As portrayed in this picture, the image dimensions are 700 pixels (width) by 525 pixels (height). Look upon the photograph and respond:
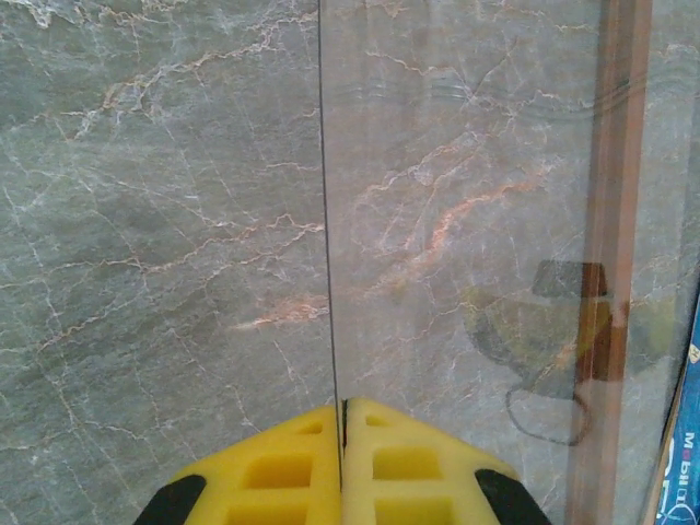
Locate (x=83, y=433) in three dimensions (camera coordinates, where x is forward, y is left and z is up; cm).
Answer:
(13.7, 8.4, -5.5)

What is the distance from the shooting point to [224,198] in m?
0.15

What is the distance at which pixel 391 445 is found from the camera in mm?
71

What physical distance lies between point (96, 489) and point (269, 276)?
90 mm

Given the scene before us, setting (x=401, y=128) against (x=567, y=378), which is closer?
(x=401, y=128)

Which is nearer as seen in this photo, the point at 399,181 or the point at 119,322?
the point at 119,322

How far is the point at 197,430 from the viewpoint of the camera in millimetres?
153

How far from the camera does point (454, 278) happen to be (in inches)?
7.96

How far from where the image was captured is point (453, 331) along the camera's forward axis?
0.668 ft

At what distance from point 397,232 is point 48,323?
13.1cm

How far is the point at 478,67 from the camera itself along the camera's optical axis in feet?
0.66

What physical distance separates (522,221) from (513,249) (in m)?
0.02

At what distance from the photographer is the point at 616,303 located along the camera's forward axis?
26.1 centimetres

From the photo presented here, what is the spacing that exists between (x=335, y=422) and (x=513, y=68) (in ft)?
0.66

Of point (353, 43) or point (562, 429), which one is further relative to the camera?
point (562, 429)

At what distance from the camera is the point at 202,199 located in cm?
14.9

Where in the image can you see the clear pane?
(459, 219)

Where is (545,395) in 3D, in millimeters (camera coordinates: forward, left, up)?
(236, -111, -73)
